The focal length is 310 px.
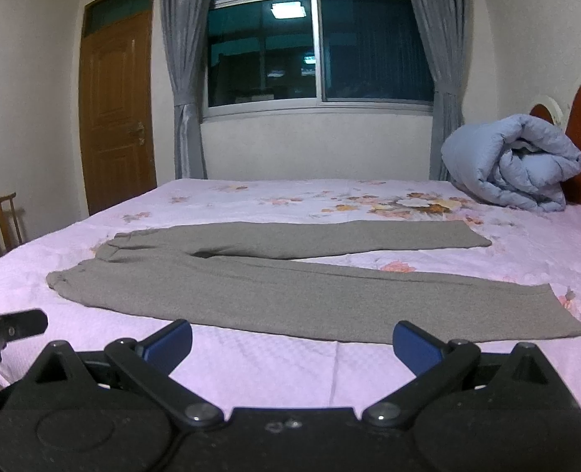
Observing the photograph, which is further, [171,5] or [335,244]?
[171,5]

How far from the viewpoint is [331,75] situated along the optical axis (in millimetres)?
1851

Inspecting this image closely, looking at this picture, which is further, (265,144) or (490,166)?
(265,144)

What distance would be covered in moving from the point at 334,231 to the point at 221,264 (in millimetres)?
266

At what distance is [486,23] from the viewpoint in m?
1.421

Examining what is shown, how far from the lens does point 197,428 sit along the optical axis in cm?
5.0

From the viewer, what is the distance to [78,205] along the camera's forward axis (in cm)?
231.4

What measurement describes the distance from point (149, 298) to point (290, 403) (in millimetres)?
268

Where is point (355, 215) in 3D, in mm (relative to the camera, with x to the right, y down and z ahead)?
(169, -54, 791)

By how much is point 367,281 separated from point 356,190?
0.799m

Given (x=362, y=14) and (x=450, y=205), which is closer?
(x=450, y=205)

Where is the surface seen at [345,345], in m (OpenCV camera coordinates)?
(0.058, 0.115, 0.310)

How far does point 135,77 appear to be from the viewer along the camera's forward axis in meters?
1.947

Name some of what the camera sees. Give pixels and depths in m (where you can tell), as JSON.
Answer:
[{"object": "rolled blue duvet", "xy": [514, 163], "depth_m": 0.822}, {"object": "curtained window", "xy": [318, 50]}, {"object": "wooden door", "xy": [117, 109], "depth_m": 2.046}, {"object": "chair", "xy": [2, 221]}]

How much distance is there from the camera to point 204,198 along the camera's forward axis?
1.136 metres

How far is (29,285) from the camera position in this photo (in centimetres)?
46.0

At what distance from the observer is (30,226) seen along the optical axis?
178.4 centimetres

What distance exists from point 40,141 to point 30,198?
48.1 cm
